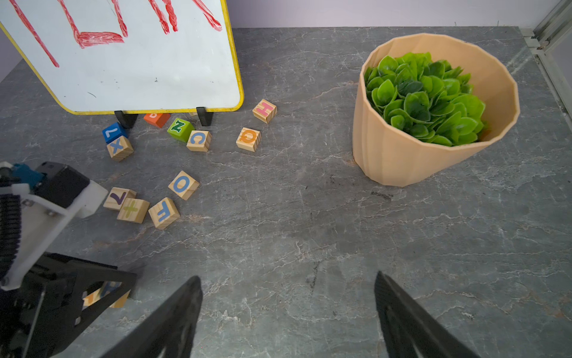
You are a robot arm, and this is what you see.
Prompt: Is the whiteboard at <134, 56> still farther away than 100mm along the line the tool tip is pointing?
Options: No | Yes
Response: Yes

Prompt: Is the leafy plant pot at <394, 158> still farther away than 60mm along the line the tool tip is pointing?
Options: No | Yes
Response: Yes

Prompt: Is the block at <183, 184> still farther away than 400mm along the line the tool tip is pointing?
Options: Yes | No
Response: No

Prompt: Is the blue-lettered cube at <114, 131> still farther away than 100mm along the line the tool tip is pointing?
Options: No | Yes
Response: Yes

